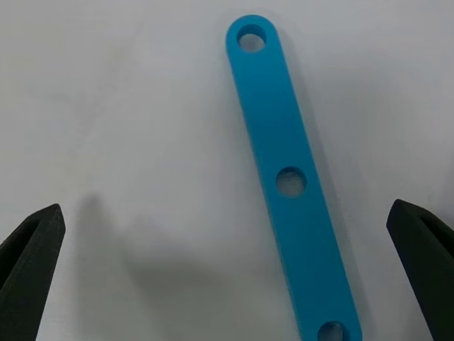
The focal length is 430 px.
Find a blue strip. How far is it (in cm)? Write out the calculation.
Location: (301, 223)
Edges: (265, 197), (320, 182)
Size in pixels = √((320 − 265)² + (197 − 182)²) = 57 px
Real size ≈ 1.8 cm
Depth = focal length × real size / size in pixels = 430 × 1.8 / 57 = 13.6 cm
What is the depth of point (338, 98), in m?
0.15
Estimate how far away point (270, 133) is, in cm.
13.9
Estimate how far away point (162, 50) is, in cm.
15.3
